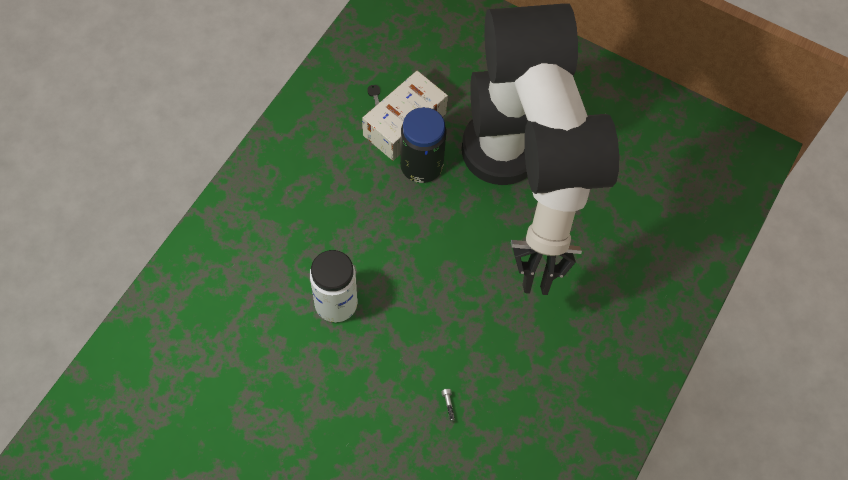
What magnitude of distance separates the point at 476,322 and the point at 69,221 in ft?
4.616

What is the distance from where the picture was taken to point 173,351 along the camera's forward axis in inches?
64.46

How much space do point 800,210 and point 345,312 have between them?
1571 mm

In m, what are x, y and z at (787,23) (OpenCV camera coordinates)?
(1.022, -0.608, 3.005)

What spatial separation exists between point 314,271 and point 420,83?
0.417 meters

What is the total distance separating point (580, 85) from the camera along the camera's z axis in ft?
6.126

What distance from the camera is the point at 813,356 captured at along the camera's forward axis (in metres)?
2.582

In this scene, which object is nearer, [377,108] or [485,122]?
[485,122]

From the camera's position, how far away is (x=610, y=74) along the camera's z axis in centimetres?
187.9

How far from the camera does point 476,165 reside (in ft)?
5.757

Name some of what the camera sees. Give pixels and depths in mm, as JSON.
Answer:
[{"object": "jar", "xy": [422, 145], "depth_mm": 1664}]

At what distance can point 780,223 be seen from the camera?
8.969ft

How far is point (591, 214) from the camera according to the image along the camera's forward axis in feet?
5.773

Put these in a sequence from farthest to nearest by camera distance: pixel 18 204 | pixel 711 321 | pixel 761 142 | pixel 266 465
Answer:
pixel 18 204 → pixel 761 142 → pixel 711 321 → pixel 266 465

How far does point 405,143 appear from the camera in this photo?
168.1cm

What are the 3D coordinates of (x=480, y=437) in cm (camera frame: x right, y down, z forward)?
(8.4, 29.4, 159.4)

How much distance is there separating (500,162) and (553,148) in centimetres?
33.6

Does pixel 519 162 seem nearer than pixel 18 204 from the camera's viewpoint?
Yes
